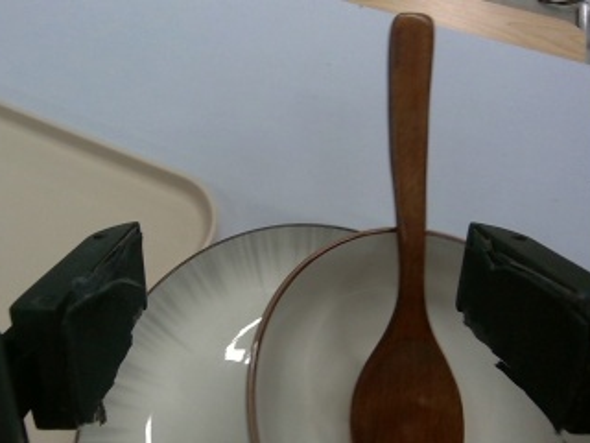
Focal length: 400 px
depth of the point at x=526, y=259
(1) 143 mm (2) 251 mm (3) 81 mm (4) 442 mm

3

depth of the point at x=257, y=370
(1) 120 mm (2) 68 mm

1

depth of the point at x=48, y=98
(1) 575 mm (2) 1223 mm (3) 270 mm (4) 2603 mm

3

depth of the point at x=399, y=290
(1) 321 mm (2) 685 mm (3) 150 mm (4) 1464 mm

3

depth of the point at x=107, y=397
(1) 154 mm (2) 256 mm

1

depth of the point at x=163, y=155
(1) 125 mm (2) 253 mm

2

